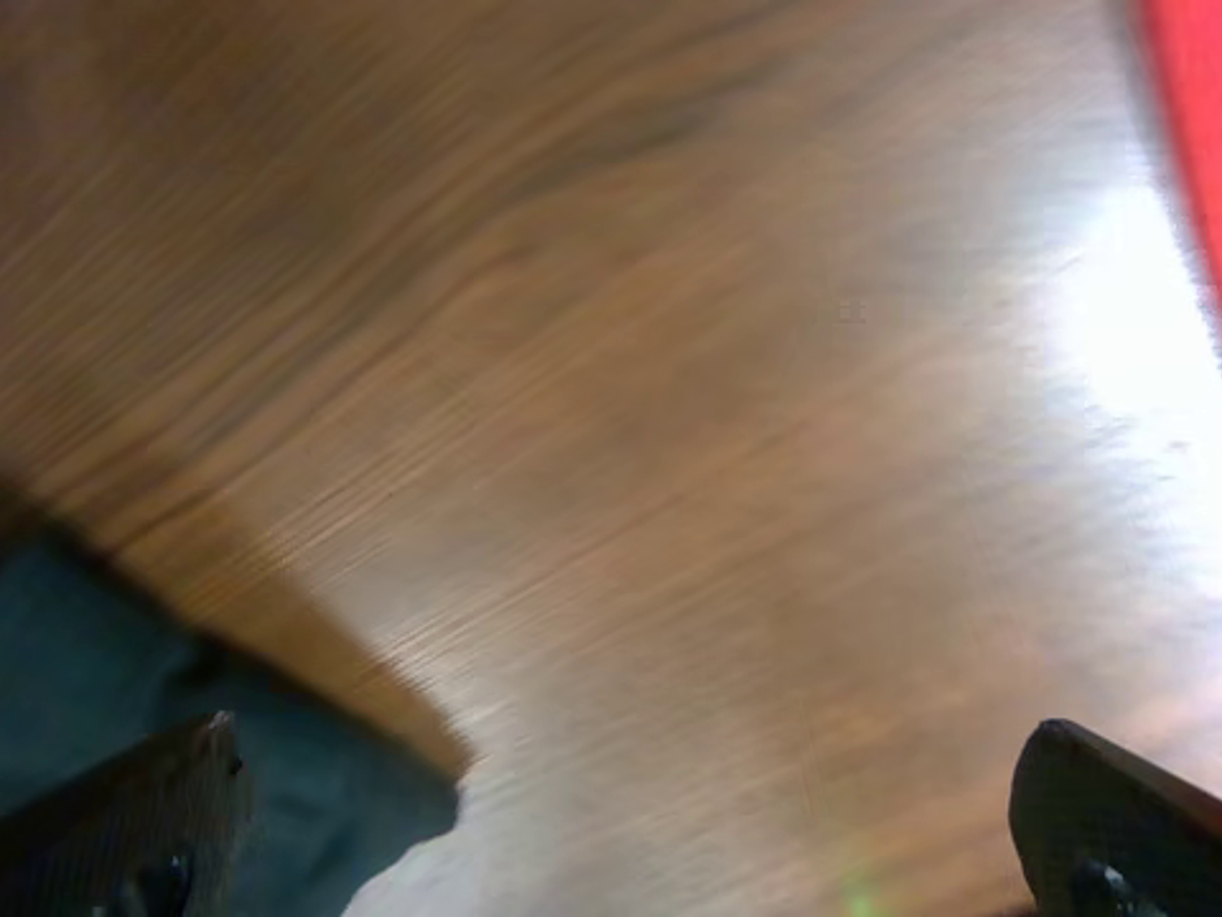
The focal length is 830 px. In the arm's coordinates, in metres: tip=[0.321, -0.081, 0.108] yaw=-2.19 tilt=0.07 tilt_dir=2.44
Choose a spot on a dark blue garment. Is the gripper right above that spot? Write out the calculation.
Dark blue garment: pixel (29, 678)
Going straight down, the gripper lands at: (634, 364)
Offset right in the image ≈ -0.182 m
Offset up in the image ≈ -0.101 m
Image right, in the arm's axes = (cos(yaw), sin(yaw)) = (cos(-2.19), sin(-2.19)) = (-0.580, -0.814)
Image up, in the arm's axes = (-sin(yaw), cos(yaw)) = (0.814, -0.580)
Move = offset right × image right + offset up × image up = -0.182 × (-0.580, -0.814) + (-0.101) × (0.814, -0.580) = (0.023, 0.207) m
New position = tip + move = (0.321, -0.081) + (0.023, 0.207) = (0.344, 0.126) m
Distance to move = √(0.023² + 0.207²) = 0.208 m
Lined up (within 0.02 m)? 0.208 ≥ 0.02, so no
